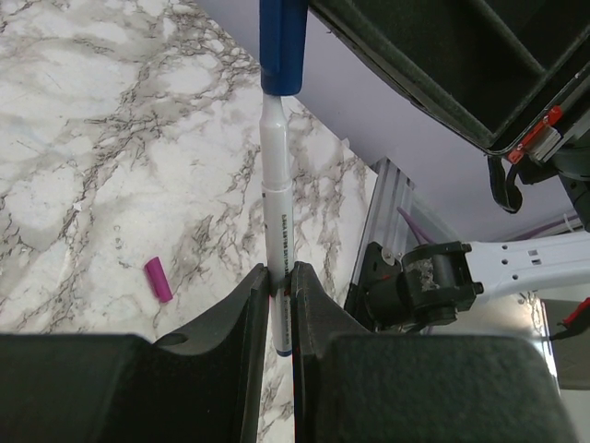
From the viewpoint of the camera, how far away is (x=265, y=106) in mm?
101

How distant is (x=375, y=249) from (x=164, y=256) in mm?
317

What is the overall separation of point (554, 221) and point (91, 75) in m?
0.794

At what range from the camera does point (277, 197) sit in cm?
11.7

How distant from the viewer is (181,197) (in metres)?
0.387

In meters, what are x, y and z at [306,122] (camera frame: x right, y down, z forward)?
(0.013, -0.169, 0.589)

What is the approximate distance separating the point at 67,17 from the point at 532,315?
101.0cm

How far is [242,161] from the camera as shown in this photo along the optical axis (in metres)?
0.465

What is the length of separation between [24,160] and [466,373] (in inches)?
14.88

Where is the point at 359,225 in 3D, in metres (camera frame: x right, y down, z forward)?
(0.096, -0.001, 0.563)

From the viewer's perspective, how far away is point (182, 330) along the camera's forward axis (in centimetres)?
8.1

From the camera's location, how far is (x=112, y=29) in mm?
420

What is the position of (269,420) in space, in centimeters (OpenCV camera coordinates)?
(-2.8, 18.8, 34.8)

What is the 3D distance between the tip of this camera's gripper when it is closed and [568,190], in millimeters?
201

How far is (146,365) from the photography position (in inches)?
1.38

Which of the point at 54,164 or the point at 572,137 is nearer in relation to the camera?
the point at 572,137

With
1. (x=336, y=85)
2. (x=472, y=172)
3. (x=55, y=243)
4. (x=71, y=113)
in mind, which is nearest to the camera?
(x=55, y=243)

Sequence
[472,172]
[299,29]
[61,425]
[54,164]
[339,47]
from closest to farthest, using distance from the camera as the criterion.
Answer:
[61,425] < [299,29] < [54,164] < [339,47] < [472,172]

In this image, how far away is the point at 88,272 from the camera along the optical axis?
0.302 meters

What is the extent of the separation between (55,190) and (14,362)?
0.339 metres

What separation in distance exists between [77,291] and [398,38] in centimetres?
30.5

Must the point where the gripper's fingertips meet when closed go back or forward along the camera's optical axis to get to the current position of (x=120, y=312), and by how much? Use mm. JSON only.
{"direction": "forward", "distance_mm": 156}

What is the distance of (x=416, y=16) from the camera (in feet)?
0.292

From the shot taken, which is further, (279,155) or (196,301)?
(196,301)

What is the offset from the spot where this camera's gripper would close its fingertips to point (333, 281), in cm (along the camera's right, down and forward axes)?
(5.3, 5.5, 32.9)

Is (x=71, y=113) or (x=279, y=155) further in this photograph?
(x=71, y=113)

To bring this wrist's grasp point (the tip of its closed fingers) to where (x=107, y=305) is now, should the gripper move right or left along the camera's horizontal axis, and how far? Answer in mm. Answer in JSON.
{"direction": "left", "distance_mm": 153}
